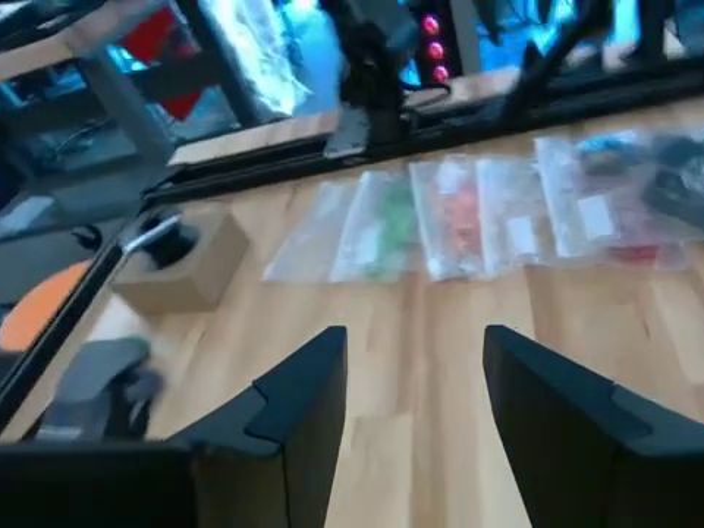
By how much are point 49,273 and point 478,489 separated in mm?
2779

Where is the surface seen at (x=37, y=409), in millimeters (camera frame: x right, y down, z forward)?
(-306, 142, 474)

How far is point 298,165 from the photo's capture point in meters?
0.625

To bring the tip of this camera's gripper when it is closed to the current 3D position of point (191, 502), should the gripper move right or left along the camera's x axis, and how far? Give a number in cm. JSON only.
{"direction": "left", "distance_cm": 2.8}

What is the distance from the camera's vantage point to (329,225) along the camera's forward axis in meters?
0.531

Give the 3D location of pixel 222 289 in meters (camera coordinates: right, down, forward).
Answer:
(-0.136, 0.027, 0.509)

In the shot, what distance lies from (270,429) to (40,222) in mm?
2303

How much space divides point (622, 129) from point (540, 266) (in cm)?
21.3

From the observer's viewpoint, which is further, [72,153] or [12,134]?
[72,153]

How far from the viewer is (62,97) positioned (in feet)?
6.537

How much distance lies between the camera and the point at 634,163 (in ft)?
1.378

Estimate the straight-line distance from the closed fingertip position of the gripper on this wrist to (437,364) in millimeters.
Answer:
261

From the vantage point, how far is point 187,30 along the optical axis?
1.853 meters

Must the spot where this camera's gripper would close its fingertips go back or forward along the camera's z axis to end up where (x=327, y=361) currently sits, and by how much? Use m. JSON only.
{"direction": "back", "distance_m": 0.025}

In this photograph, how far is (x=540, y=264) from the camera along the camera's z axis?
0.379m

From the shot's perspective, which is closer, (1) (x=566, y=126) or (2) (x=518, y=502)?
(2) (x=518, y=502)

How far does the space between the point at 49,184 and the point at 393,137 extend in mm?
2229

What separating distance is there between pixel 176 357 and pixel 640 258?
0.419 m

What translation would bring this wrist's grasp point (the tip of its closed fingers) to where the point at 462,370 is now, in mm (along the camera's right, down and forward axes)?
(66, 59, 239)

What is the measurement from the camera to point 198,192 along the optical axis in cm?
67.9

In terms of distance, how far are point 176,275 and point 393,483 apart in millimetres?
290

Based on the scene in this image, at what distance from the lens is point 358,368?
0.380 m

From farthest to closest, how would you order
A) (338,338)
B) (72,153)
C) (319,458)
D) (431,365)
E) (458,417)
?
(72,153), (431,365), (458,417), (338,338), (319,458)

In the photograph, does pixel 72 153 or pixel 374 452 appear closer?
pixel 374 452

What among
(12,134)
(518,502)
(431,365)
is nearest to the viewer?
(518,502)

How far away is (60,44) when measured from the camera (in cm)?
106.2

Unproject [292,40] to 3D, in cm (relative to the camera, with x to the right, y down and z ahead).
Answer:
(-40.8, -155.3, 332.5)
